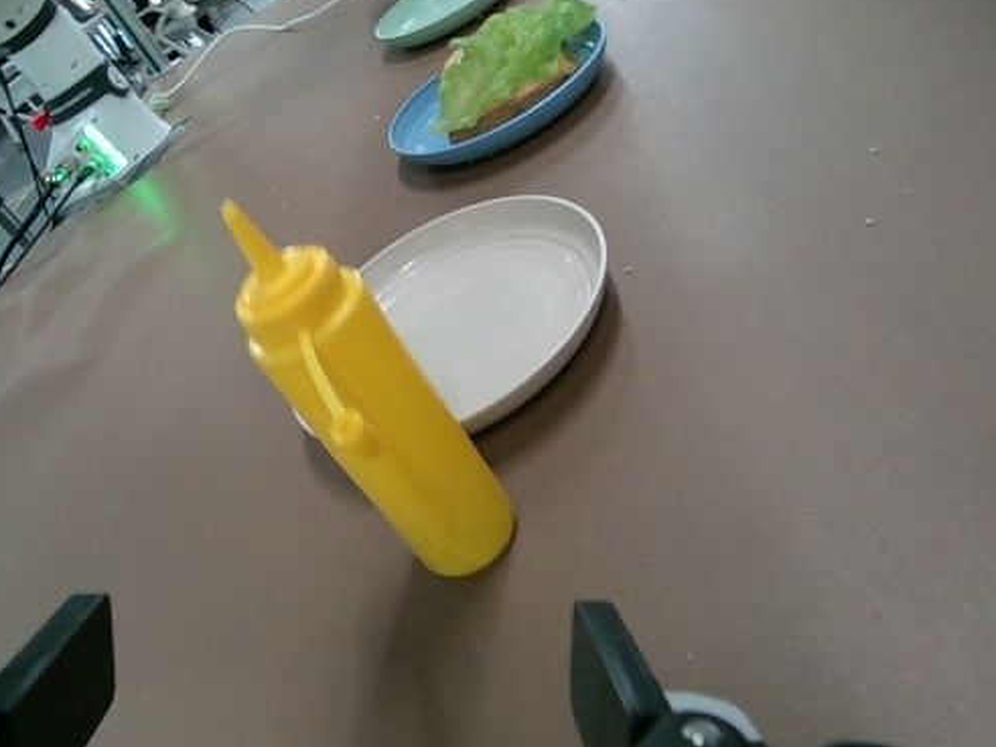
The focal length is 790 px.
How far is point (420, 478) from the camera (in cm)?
29.3
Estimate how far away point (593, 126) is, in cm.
56.8
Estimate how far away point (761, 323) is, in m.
0.35
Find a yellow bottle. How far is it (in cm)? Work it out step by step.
Position in the image: (325, 346)
Opposite edges: (304, 420), (404, 351)
Size in the image = √((404 − 304)² + (420 − 351)²) = 121 px
Physical size ≈ 4.3 cm
Depth = focal length × physical size ÷ size in the image = 790 × 4.3 ÷ 121 = 28.1 cm
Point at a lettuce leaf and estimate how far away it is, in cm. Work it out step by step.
Position in the image: (514, 51)
Opposite edges: (440, 96), (591, 4)
Size in the image = √((591 − 440)² + (96 − 4)²) = 177 px
Physical size ≈ 14.4 cm
Depth = focal length × physical size ÷ size in the image = 790 × 14.4 ÷ 177 = 64.3 cm
